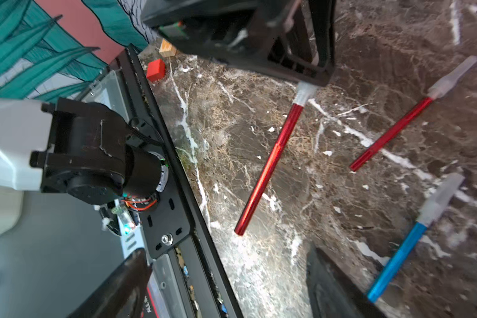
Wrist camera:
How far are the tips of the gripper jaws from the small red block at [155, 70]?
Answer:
Looks like 35.2 cm.
